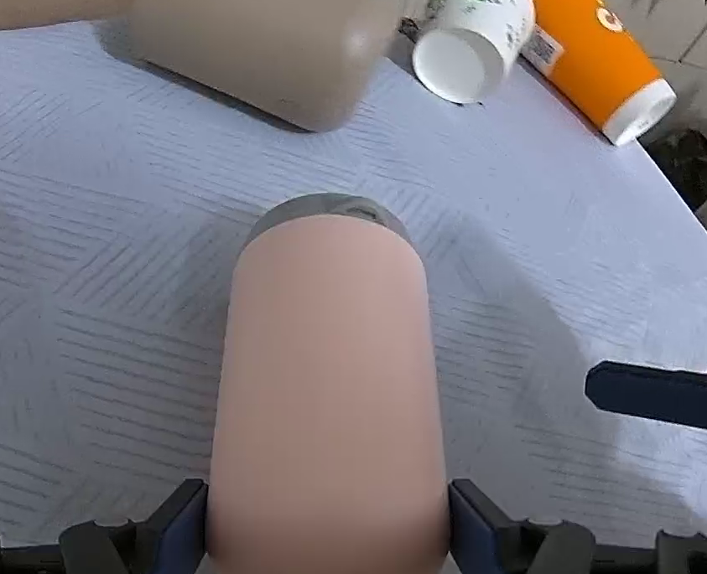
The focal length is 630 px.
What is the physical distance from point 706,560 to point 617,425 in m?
0.19

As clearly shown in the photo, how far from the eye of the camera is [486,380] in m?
0.25

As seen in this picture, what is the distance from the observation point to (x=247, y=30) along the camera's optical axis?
243mm

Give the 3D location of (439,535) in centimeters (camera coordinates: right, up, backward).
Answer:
(1.9, -5.4, -12.8)

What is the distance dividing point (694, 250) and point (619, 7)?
0.58 meters

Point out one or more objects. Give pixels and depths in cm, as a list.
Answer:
- taupe cup [257, 33]: 24.4 cm
- pink cup [327, 406]: 13.6 cm

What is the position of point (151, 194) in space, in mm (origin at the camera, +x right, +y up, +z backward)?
(-80, 38, -240)

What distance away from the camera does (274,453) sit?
13.0cm

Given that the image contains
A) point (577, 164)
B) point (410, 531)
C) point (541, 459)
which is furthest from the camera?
point (577, 164)

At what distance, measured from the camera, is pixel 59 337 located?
0.19 meters

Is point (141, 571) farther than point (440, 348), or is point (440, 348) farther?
point (440, 348)

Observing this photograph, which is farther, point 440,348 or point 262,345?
point 440,348

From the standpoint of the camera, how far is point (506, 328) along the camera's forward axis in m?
0.27

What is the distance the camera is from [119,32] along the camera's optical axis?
289 mm

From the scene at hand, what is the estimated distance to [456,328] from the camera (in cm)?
25.7

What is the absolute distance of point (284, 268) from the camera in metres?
0.17

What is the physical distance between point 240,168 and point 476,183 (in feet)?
0.41

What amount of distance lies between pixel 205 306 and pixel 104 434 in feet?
0.20
